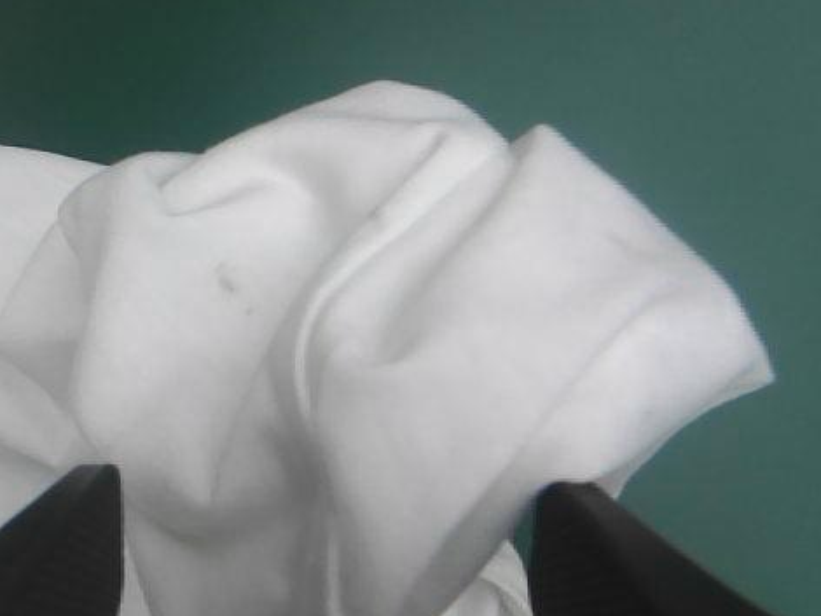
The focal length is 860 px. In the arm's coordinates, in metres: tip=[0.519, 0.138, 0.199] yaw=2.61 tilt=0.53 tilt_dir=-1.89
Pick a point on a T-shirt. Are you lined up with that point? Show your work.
T-shirt: at (371, 327)
Where the gripper would land: (327, 530)
Error right in the picture ≈ 0.007 m
Error up in the picture ≈ 0.028 m
Picture right, in the arm's axes = (cos(yaw), sin(yaw)) = (cos(2.61), sin(2.61)) = (-0.862, 0.507)
Picture up, in the arm's axes = (-sin(yaw), cos(yaw)) = (-0.507, -0.862)
Move = error right * picture right + error up * picture up = 0.007 * (-0.862, 0.507) + 0.028 * (-0.507, -0.862) = (-0.020, -0.021) m
Goal = tip + move = (0.519, 0.138) + (-0.020, -0.021) = (0.499, 0.117) m
Distance to move = sqrt((-0.020)^2 + (-0.021)^2) = 0.029 m
Lined up (within 0.02 m)? 0.029 >= 0.02, so no
